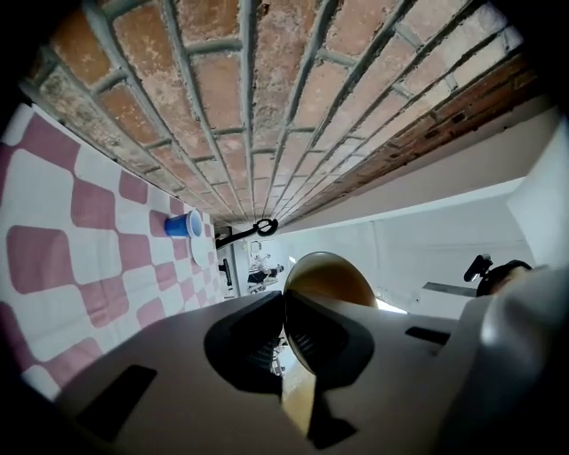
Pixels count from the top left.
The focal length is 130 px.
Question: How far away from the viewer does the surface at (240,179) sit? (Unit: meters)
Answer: It's roughly 0.348 m from the lens.

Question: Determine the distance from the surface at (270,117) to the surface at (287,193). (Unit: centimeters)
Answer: Looks like 38.3 cm.

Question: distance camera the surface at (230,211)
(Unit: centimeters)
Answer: It's roughly 71.3 cm from the lens.

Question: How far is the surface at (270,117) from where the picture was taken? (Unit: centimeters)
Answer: 16.3 cm or so.

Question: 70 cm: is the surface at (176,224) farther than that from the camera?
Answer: no

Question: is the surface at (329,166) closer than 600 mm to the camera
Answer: yes

